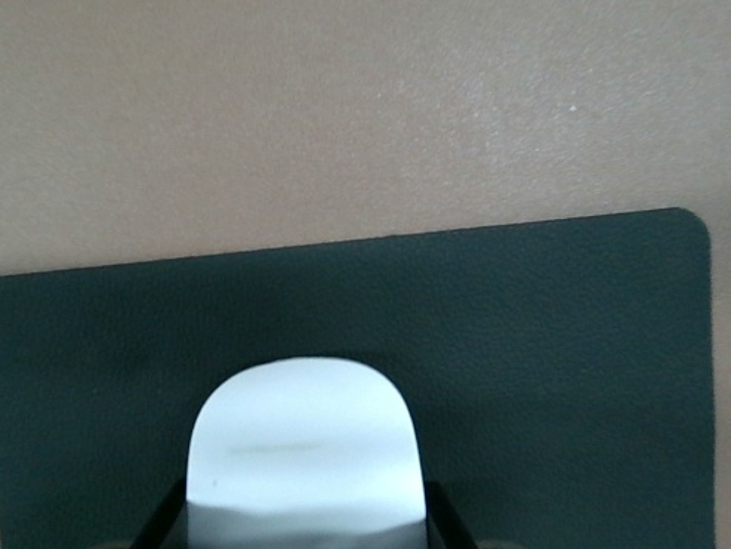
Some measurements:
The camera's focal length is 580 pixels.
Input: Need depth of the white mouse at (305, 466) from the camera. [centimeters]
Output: 14.4 centimeters.
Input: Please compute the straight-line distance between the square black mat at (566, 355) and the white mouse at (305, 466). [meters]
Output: 0.077 meters.
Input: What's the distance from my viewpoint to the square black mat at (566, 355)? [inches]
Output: 6.3 inches.
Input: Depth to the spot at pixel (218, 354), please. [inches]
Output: 6.0 inches.
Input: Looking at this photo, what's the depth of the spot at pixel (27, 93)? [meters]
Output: 0.142 meters.
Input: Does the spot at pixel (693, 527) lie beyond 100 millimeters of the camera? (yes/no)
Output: Yes.
